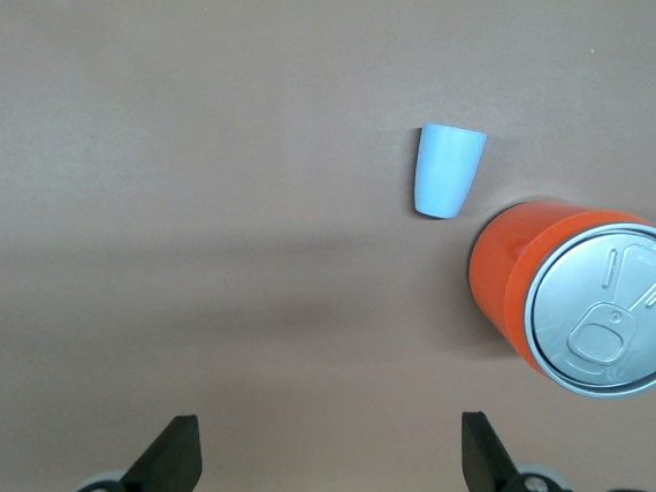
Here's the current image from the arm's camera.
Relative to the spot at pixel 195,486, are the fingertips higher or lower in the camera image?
In the camera image, the fingertips appear higher than the spot at pixel 195,486.
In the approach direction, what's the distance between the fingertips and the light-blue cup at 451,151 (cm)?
Still 38.3cm.
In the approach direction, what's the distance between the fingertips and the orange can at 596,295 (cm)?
Still 26.9cm.
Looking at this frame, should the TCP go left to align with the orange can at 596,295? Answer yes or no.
no
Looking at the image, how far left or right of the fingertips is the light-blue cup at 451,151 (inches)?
Around 4.8in to the right.
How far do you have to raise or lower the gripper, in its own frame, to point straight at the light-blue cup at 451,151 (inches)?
You'd move 5.6in up.
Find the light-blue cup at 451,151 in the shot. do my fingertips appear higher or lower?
In the shot, the fingertips appear lower than the light-blue cup at 451,151.
